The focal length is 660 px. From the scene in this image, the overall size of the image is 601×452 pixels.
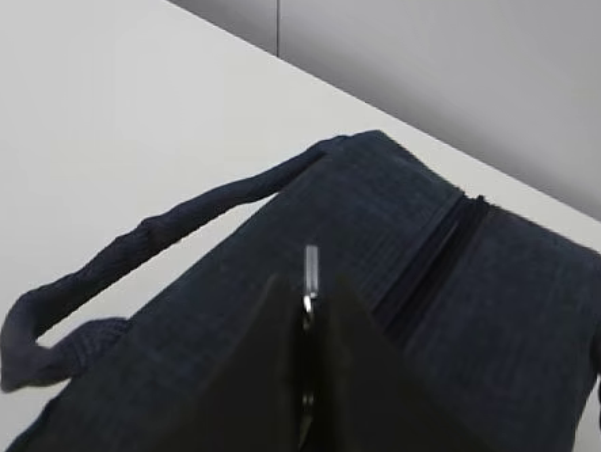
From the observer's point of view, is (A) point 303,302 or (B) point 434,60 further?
(B) point 434,60

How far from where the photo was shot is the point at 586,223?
0.480 m

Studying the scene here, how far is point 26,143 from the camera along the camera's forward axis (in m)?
0.532

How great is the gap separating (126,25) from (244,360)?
0.609 metres

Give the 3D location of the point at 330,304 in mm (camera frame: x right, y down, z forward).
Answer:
(5, 12, 104)

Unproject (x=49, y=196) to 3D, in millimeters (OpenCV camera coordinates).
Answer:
(-185, -22, 497)

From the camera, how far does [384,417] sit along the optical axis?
76 millimetres

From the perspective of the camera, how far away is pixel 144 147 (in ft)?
1.746

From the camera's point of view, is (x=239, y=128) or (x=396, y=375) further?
(x=239, y=128)

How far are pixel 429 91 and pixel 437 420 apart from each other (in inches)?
19.53

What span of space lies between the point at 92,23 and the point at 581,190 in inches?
18.40

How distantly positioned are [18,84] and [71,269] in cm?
21.7

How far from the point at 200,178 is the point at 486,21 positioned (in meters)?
0.241

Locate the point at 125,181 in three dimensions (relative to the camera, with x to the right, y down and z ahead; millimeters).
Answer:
(-133, -34, 509)

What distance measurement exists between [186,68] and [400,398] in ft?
1.812

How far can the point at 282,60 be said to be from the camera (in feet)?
1.971

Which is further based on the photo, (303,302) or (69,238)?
(69,238)

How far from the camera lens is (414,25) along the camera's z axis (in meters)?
0.513

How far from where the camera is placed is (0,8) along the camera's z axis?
65.8 cm

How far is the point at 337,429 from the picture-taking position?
2.97 inches

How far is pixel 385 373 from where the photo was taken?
86mm
